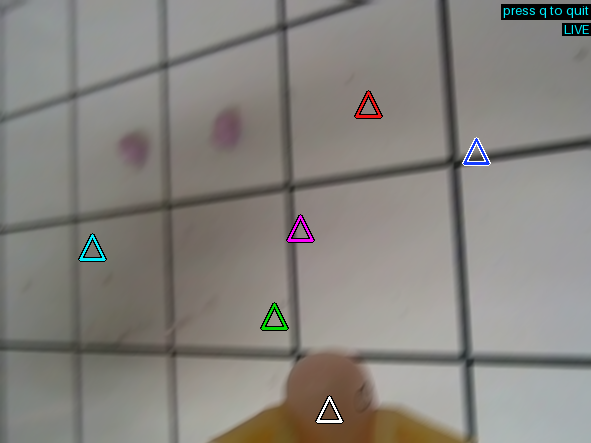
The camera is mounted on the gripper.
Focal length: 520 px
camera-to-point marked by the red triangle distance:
291 mm
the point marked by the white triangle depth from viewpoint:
81 mm
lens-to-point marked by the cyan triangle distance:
404 mm
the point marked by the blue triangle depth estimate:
258 mm
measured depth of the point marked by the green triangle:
312 mm
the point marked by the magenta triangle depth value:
308 mm
